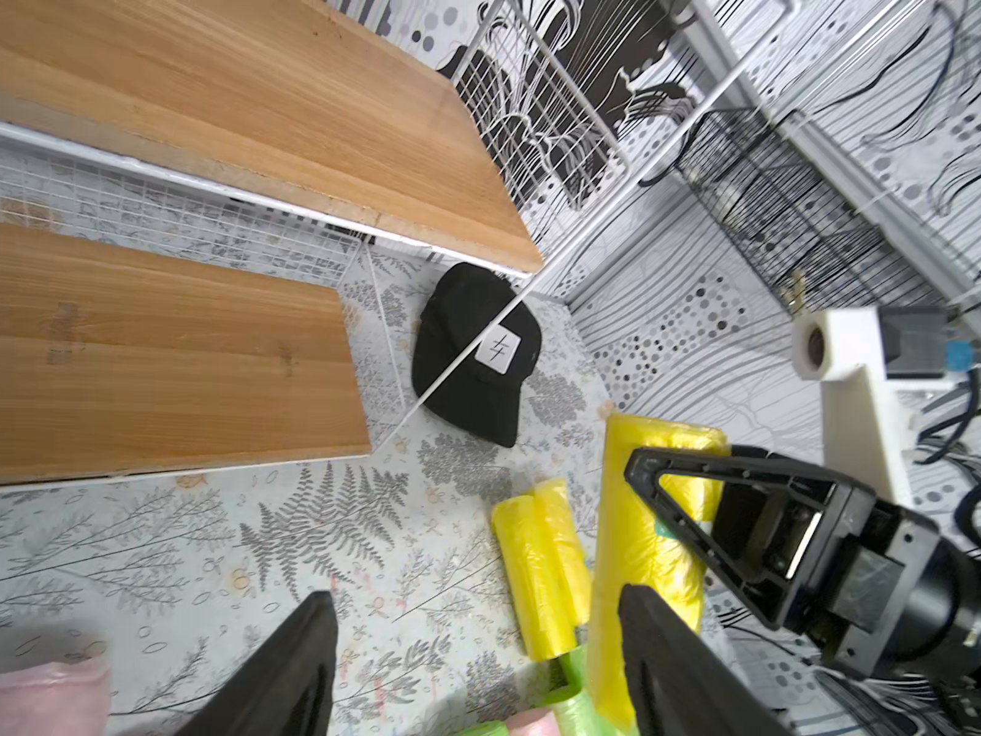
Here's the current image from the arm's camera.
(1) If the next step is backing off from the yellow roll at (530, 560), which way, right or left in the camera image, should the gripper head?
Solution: Left
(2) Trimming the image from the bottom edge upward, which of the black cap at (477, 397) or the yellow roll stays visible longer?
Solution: The black cap
